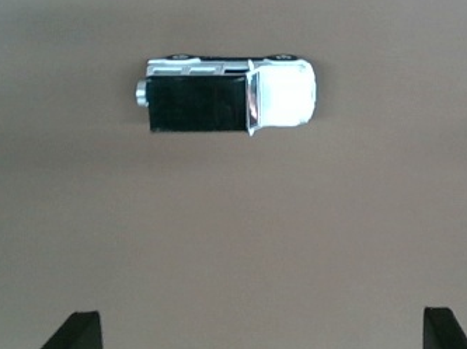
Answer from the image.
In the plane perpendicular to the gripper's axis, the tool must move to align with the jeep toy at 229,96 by 1.6 inches left and 2.2 inches up.
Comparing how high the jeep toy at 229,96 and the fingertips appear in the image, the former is higher.
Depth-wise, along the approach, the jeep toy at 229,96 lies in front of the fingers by 9.1 inches.
